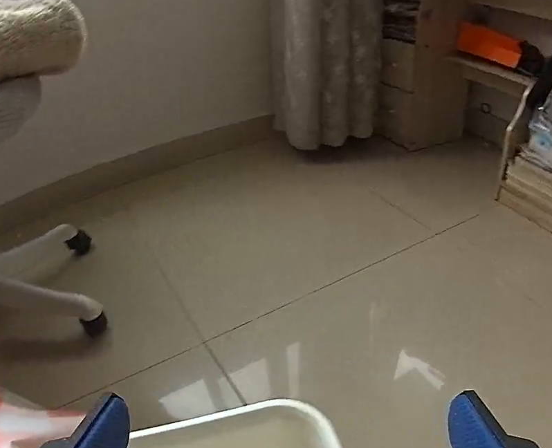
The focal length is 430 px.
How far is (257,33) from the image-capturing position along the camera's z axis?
132.6cm

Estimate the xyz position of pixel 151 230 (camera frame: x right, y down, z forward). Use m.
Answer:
(-0.320, 0.012, 1.065)

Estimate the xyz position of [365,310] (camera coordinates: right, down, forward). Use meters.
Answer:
(0.169, 0.162, 0.782)

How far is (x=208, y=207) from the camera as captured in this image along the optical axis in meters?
1.141

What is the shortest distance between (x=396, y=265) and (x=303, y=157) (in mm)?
590

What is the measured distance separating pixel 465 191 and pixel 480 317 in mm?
507

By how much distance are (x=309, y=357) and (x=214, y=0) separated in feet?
3.582

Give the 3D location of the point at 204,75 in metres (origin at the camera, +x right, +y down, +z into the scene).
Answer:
(-0.229, -0.482, 1.307)

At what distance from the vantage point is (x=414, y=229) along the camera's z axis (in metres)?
0.998

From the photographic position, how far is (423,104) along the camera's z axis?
1308 millimetres

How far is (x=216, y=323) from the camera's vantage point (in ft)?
2.563

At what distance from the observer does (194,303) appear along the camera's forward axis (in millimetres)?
831

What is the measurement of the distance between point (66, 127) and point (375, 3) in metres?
0.987

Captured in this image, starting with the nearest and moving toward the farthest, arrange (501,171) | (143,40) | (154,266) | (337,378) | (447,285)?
(337,378) < (447,285) < (154,266) < (501,171) < (143,40)

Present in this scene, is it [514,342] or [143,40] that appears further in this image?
[143,40]

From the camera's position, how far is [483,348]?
26.58 inches

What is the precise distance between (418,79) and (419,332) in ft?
2.830

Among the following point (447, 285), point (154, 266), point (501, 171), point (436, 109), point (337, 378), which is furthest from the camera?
point (436, 109)

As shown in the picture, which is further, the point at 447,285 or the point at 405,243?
the point at 405,243

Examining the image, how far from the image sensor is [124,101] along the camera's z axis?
1221 millimetres

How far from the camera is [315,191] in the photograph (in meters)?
1.168

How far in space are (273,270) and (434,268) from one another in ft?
1.135

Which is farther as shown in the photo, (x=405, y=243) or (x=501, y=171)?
(x=501, y=171)
